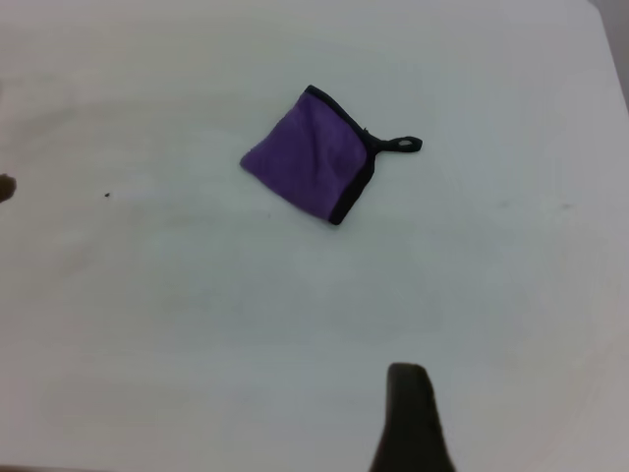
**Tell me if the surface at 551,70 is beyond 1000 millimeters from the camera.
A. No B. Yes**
A

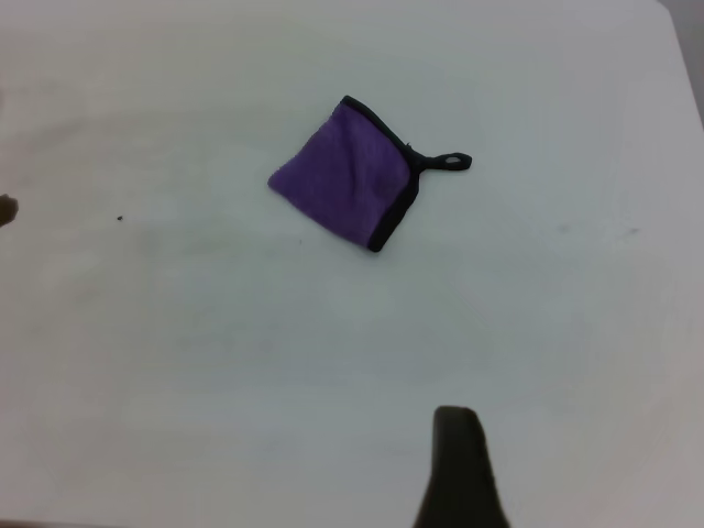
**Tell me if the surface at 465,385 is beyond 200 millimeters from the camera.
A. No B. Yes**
B

